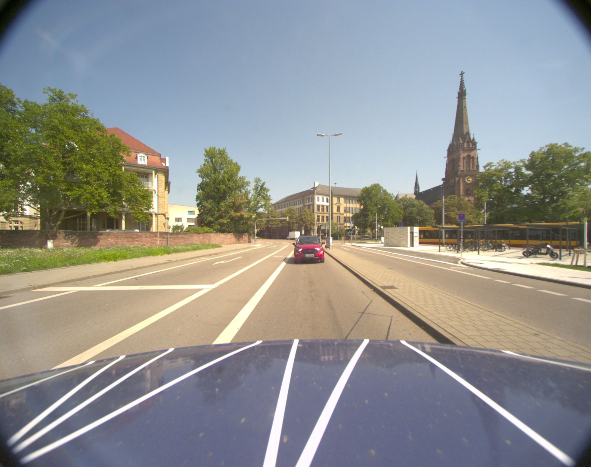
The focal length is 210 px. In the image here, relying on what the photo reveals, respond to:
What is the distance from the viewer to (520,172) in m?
52.0

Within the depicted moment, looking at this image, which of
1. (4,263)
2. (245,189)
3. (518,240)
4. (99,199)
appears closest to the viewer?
(4,263)

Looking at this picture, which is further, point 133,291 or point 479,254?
point 479,254

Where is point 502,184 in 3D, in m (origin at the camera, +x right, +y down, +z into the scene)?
(50.24, -12.61, 50.64)

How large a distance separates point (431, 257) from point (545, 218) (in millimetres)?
45819

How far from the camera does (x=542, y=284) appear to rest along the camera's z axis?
729 cm

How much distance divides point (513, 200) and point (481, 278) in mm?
59097

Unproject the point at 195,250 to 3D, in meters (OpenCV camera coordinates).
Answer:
(-11.13, 1.57, 22.92)

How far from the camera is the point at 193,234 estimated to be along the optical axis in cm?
3493

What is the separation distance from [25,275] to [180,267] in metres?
5.87

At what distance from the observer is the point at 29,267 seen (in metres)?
9.31

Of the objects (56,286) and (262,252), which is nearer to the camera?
(56,286)

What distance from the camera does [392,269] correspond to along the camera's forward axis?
10265 millimetres

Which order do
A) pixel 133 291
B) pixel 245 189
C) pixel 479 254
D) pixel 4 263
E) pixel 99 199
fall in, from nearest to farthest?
1. pixel 133 291
2. pixel 4 263
3. pixel 479 254
4. pixel 99 199
5. pixel 245 189

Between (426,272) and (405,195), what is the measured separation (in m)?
79.5

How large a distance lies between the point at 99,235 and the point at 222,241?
17.2 m

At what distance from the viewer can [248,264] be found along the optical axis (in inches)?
514

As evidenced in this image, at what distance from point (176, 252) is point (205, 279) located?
44.1 ft

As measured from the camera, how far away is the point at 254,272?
32.8 ft

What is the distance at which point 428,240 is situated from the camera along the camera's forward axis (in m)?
36.4

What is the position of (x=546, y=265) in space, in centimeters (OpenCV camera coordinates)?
(1505, 179, 1248)

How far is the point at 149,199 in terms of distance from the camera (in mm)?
31335

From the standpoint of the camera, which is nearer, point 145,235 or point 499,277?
point 499,277
